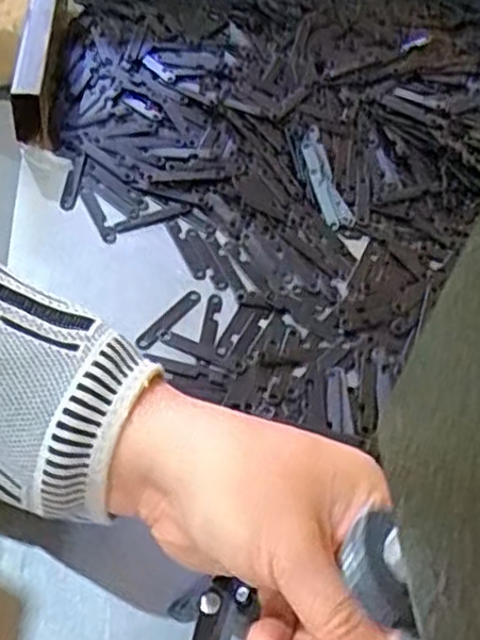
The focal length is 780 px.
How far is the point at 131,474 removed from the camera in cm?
29.2

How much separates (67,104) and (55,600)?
34.5 centimetres

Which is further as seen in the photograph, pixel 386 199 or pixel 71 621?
pixel 386 199

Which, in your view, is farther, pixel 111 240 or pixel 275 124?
pixel 275 124

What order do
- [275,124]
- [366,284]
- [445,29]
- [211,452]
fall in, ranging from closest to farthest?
[211,452] < [366,284] < [275,124] < [445,29]

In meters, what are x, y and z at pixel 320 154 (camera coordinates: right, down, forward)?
(0.055, -0.112, 0.531)

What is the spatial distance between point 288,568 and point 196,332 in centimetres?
19.5

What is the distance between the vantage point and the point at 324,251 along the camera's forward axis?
0.484m

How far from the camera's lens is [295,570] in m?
0.265

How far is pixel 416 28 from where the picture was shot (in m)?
0.625

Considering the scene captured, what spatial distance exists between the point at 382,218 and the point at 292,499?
0.899 feet

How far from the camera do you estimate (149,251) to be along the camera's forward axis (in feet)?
1.538

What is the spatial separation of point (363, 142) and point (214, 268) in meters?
0.154

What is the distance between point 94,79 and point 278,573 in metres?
0.412

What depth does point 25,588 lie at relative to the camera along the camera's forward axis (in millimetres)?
341

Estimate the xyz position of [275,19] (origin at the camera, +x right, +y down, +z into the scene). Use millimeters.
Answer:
(28, -241, 622)

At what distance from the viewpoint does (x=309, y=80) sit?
0.573 m

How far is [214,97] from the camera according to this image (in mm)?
558

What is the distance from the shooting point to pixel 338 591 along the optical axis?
26.5 cm

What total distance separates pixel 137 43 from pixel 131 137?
107 millimetres

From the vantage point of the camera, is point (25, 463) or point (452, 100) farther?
point (452, 100)

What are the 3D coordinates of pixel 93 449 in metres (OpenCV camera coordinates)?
(-0.054, 0.048, 0.285)

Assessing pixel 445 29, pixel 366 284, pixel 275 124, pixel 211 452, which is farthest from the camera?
pixel 445 29
